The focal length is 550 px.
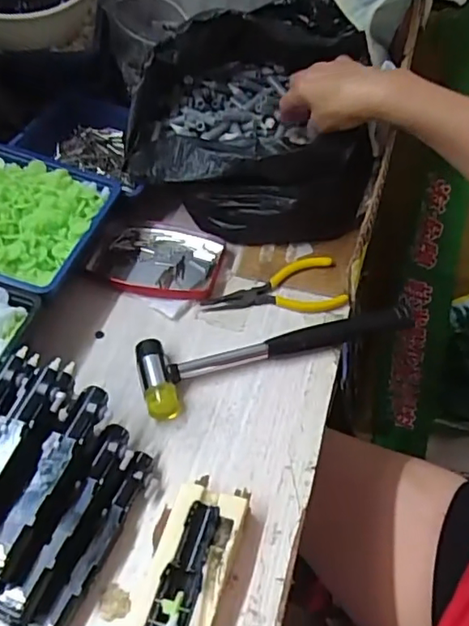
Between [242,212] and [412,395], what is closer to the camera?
[242,212]

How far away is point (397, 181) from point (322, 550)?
0.41 m

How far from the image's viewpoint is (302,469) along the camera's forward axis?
1.308ft

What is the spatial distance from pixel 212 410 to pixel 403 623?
0.26 m

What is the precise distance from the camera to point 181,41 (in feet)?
1.69

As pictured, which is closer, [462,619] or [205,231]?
[462,619]

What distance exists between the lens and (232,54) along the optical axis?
55.3 centimetres

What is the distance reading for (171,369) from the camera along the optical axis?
1.429 ft

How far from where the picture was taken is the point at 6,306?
1.371 feet

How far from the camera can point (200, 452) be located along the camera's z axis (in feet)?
1.34

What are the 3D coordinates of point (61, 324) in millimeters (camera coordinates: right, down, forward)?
(-144, 9, 461)

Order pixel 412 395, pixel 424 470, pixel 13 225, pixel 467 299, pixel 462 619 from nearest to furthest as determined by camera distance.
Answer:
pixel 462 619
pixel 13 225
pixel 424 470
pixel 467 299
pixel 412 395

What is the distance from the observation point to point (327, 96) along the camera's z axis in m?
0.46

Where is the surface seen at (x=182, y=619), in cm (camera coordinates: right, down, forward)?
(-2.9, 17.3, 32.2)

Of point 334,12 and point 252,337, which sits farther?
point 334,12

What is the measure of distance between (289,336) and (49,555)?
0.23m

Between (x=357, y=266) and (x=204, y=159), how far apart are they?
168mm

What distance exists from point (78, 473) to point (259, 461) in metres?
0.13

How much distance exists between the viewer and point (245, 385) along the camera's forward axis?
0.44 meters

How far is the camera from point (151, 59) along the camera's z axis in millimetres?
515

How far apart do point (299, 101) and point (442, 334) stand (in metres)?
0.41

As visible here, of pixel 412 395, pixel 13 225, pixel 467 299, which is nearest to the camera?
pixel 13 225

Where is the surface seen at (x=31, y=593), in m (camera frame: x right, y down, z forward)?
(-0.114, 0.156, 0.320)
